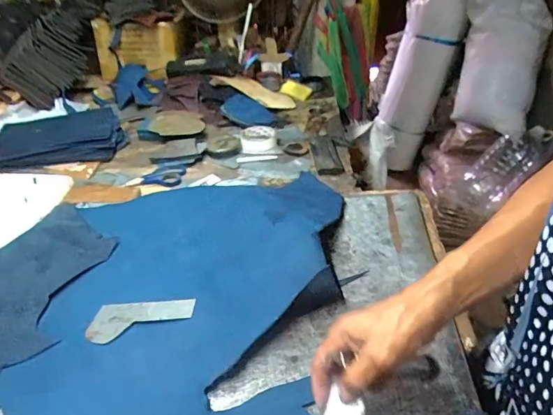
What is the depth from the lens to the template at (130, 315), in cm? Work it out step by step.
Edges: (84, 334), (196, 300)
Real size parallel to the image plane ~ 15.6 cm
Apparent size = sqrt((196 - 84)**2 + (334 - 300)**2) = 117 px
Focal length ~ 420 px
Depth = focal length * real size / apparent size = 420 * 15.6 / 117 = 56.0 cm
